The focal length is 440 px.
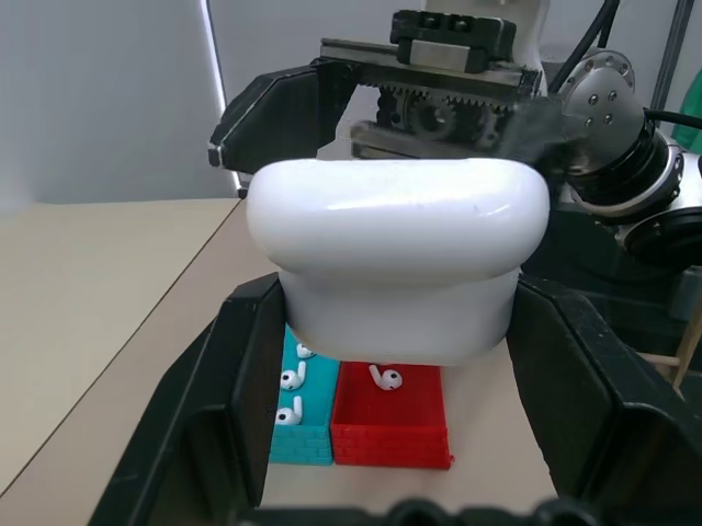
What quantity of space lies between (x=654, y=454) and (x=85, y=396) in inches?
15.32

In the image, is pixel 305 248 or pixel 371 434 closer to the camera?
pixel 305 248

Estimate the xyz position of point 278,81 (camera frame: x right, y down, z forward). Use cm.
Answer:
(-2.1, -5.2, 12.1)

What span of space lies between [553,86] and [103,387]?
38.4 centimetres

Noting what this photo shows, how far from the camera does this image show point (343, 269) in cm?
7.8

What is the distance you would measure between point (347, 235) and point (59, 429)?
1.127 feet

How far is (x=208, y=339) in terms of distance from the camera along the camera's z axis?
0.236ft

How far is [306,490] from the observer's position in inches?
9.77

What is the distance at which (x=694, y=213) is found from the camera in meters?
0.26

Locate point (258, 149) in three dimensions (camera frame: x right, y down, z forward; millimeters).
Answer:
(-25, -31, 117)

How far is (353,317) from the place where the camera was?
0.09 metres

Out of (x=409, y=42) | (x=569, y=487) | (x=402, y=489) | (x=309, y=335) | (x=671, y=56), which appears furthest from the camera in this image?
(x=671, y=56)

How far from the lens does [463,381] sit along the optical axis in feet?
1.01

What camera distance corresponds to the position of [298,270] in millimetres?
80

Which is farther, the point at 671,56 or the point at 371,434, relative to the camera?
the point at 671,56

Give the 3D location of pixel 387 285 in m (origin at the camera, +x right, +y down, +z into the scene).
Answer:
(0.007, 0.004, 0.084)

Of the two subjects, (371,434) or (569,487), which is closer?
(569,487)

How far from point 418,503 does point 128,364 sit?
381 mm

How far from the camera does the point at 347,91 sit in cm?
15.0

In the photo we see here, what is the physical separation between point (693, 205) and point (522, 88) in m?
0.21

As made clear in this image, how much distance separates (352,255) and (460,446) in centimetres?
22.8

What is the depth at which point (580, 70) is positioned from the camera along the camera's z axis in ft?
0.71

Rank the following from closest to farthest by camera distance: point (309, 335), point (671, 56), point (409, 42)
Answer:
point (309, 335) → point (409, 42) → point (671, 56)
